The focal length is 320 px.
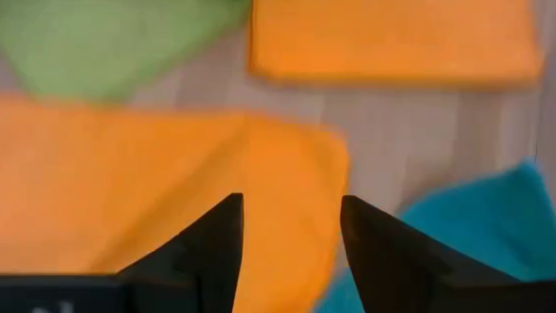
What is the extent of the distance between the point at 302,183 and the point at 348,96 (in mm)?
102

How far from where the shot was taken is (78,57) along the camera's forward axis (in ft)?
0.981

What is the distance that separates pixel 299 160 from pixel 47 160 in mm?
230

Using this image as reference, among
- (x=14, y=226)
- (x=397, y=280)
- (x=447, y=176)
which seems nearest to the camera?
(x=397, y=280)

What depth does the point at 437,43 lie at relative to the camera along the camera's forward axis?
35.3 cm

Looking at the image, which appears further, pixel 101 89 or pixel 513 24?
pixel 513 24

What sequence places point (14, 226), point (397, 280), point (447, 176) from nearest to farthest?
point (397, 280) < point (14, 226) < point (447, 176)

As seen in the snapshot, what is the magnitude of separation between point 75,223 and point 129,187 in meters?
0.055

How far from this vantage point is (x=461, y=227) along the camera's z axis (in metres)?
0.311

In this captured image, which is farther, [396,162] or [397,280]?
[396,162]

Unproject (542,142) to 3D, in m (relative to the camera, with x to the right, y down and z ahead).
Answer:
(0.283, -0.015, 0.354)

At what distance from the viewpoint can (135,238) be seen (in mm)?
281

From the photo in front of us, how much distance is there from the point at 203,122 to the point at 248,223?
10.5cm

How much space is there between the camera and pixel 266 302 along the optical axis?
291 mm

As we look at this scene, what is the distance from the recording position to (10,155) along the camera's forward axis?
278 mm

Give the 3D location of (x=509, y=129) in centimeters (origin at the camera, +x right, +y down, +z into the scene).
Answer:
(24.6, -2.9, 35.1)

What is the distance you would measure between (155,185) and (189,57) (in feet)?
0.420

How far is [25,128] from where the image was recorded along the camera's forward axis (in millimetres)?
283

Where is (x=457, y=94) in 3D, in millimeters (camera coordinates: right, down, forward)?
(190, -66, 348)

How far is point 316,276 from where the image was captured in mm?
299

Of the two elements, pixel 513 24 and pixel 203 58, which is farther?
pixel 513 24

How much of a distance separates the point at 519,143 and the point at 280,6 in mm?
290

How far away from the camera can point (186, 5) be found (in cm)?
31.9
